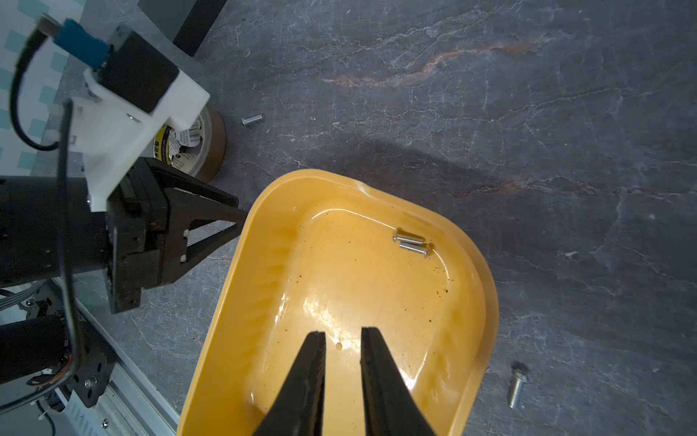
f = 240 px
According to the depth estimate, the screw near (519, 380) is 17cm from the camera.
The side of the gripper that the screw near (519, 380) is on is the right.
